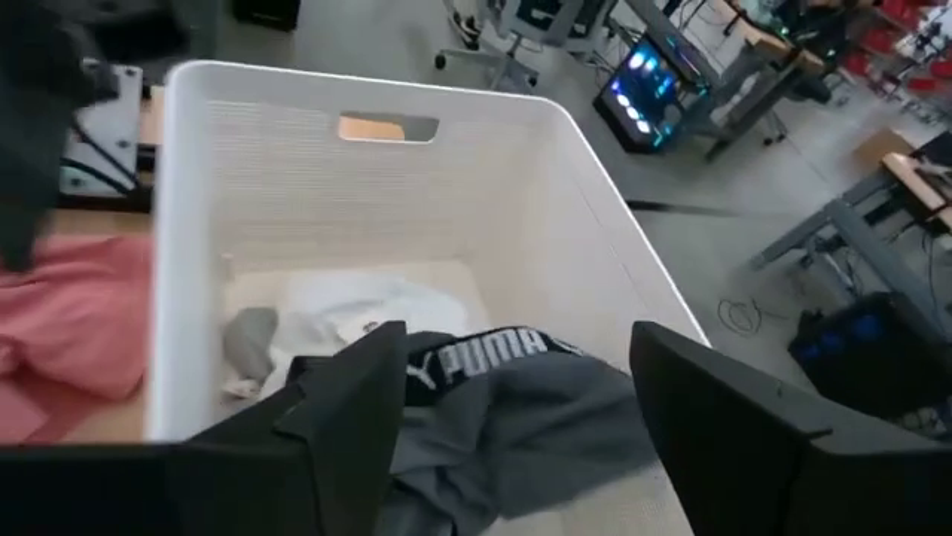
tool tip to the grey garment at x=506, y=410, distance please Around 20.8 cm
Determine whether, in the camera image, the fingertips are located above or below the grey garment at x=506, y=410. Above
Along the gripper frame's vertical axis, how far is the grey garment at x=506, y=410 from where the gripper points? Down by 13.6 cm
